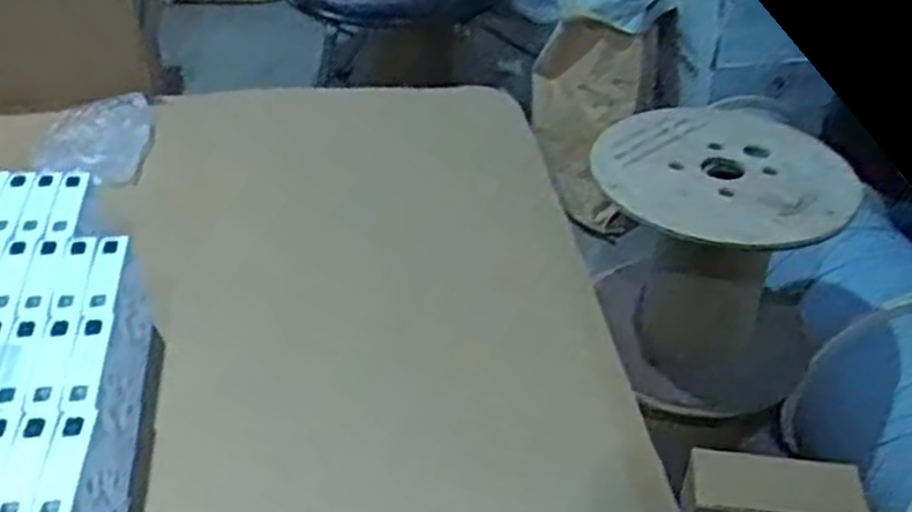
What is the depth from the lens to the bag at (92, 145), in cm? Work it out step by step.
Edges: (35, 145), (150, 145)
Physical span across the view ≈ 11.2 cm
Apparent span = 150 - 35 = 115 px
Focal length ≈ 920 px
Depth = focal length · physical span / apparent span = 920 · 11.2 / 115 = 89.6 cm
